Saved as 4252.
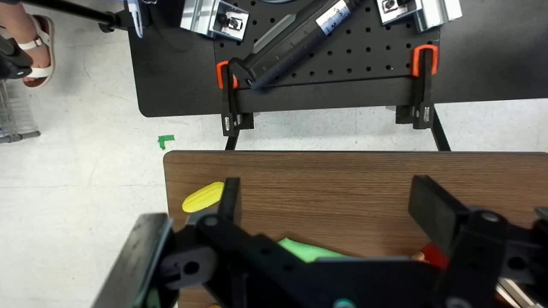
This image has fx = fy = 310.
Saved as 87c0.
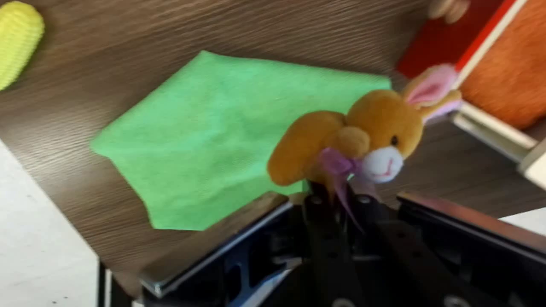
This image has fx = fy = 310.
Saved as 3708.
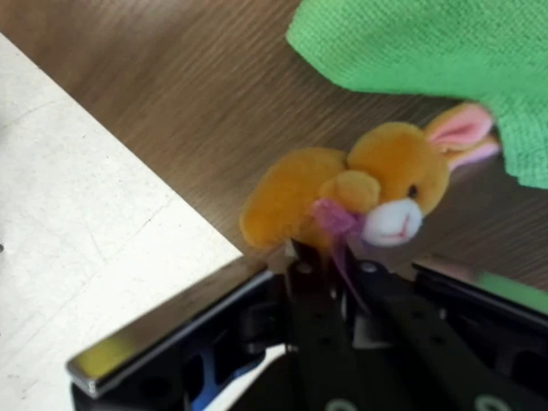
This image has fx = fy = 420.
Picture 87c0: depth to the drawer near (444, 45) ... 25 cm
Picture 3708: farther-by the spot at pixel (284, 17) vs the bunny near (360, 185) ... 3 cm
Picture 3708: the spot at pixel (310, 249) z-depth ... 14 cm
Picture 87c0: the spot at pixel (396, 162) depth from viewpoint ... 14 cm
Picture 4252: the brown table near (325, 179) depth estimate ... 53 cm
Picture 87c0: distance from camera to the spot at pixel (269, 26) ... 28 cm
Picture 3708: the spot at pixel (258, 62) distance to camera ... 18 cm
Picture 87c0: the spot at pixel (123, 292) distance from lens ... 46 cm
